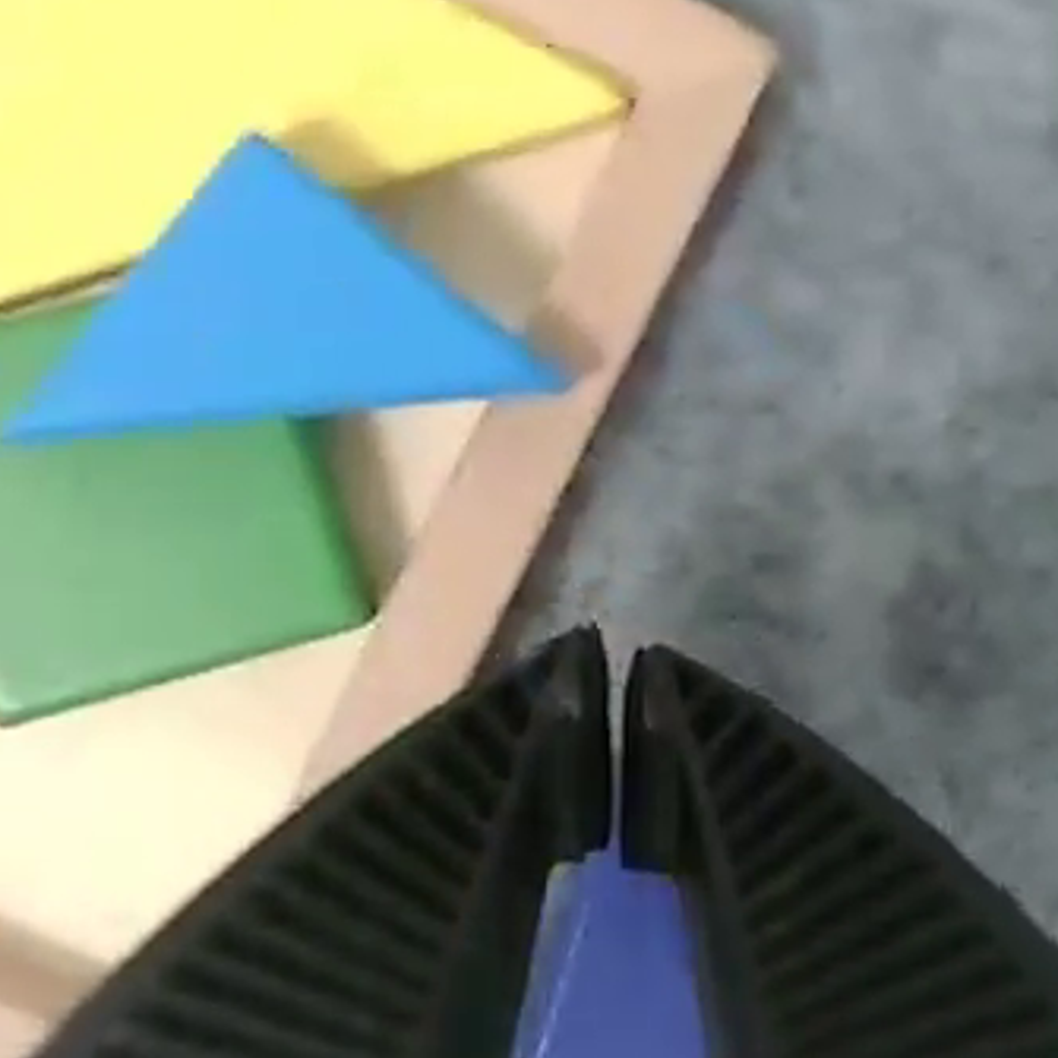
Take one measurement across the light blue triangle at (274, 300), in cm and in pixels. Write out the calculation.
Physical size ≈ 2.4 cm
Edge pixels: (260, 139), (284, 416)
Size in the image = √((284 − 260)² + (416 − 139)²) = 278 px
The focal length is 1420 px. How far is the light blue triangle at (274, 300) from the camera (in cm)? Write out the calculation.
Depth = focal length × physical size / size in the image = 1420 × 2.4 / 278 = 12.3 cm
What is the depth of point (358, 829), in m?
0.099
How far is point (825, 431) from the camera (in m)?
0.143
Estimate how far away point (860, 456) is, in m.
0.143
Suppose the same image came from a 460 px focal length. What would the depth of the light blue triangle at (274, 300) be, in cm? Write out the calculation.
Depth = focal length × physical size / size in the image = 460 × 2.4 / 278 = 4.0 cm
